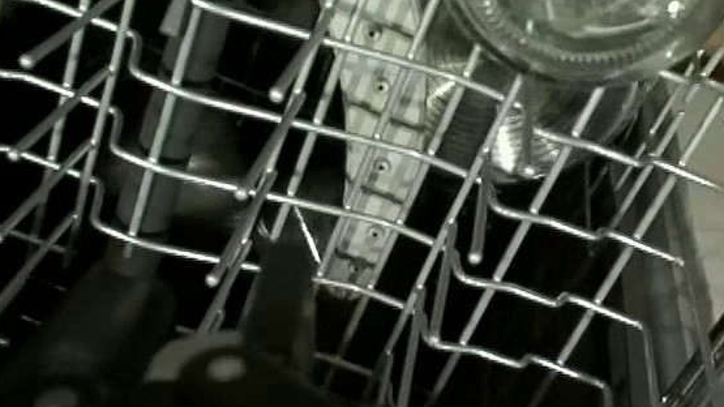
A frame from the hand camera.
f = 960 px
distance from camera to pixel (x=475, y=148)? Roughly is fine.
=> Approximately 44 cm.
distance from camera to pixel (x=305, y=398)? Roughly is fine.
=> Approximately 11 cm.
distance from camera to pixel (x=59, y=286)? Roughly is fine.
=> Approximately 50 cm.
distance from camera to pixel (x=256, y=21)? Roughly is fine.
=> Approximately 38 cm.
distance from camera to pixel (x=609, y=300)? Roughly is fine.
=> Approximately 48 cm.
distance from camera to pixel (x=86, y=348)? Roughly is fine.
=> Approximately 44 cm.
